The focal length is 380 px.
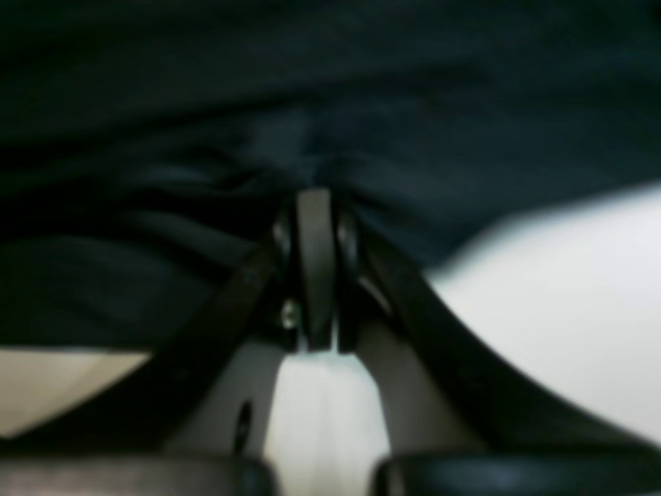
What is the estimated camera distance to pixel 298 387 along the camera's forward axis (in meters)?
0.137

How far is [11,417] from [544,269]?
213 mm

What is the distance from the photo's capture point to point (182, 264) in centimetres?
15.2

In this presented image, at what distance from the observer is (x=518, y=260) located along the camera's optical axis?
0.426 ft

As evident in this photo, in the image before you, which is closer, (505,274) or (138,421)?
(138,421)

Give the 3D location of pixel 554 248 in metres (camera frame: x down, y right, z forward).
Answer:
(0.000, 0.077, 0.129)

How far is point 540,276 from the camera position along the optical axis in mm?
128

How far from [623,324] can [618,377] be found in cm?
1.7

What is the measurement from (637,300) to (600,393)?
33 millimetres

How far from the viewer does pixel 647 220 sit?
125 millimetres

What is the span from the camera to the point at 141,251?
0.154 m

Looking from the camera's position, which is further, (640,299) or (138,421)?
(640,299)

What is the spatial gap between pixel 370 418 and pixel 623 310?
0.299 ft

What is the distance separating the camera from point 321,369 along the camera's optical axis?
13.6 centimetres

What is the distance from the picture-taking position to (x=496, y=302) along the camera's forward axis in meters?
0.129

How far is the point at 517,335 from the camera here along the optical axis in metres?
0.126

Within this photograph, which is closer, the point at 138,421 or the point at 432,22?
the point at 138,421

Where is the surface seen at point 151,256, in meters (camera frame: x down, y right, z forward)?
(0.004, -0.073, 0.153)

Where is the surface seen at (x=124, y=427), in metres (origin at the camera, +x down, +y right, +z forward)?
(0.022, -0.025, 0.046)

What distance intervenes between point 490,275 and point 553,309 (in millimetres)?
23

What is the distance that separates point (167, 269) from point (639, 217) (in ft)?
0.566
